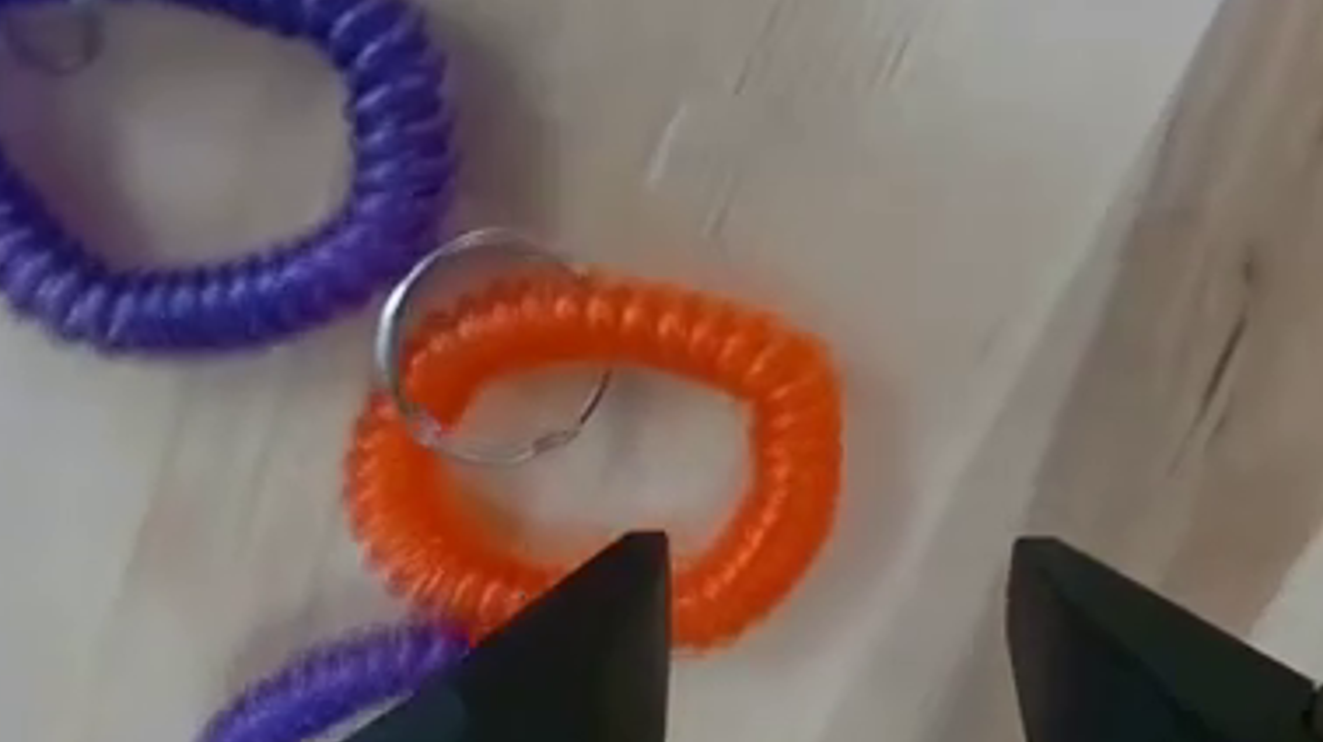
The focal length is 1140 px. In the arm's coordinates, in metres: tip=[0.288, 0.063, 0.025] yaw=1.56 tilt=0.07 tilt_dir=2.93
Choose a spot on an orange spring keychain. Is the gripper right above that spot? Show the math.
Orange spring keychain: at (603, 460)
Where the gripper would land: (845, 519)
Error right in the image ≈ -0.027 m
Error up in the image ≈ 0.005 m
Image right, in the arm's axes = (cos(yaw), sin(yaw)) = (cos(1.56), sin(1.56)) = (0.011, 1.000)
Image up, in the arm's axes = (-sin(yaw), cos(yaw)) = (-1.000, 0.011)
Move = error right × image right + error up × image up = -0.027 × (0.011, 1.000) + 0.005 × (-1.000, 0.011) = (-0.005, -0.027) m
Goal = tip + move = (0.288, 0.063) + (-0.005, -0.027) = (0.283, 0.036) m
Length of the move = √((-0.005)² + (-0.027)²) = 0.027 m
Lined up (within 0.02 m)? 0.027 ≥ 0.02, so no
